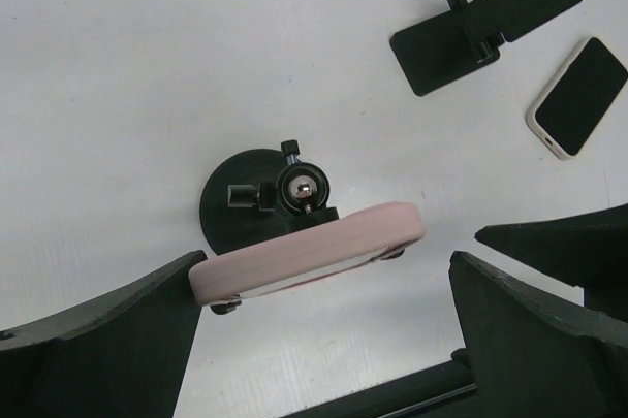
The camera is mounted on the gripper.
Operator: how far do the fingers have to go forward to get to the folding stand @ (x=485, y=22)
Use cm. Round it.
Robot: 29
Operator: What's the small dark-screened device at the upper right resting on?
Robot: It's lying on the white tabletop.
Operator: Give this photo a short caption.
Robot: Robot gripper above phone stands
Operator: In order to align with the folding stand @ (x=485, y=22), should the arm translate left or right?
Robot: right
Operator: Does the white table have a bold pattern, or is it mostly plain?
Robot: It's mostly plain, with just faint streaks and small specks.
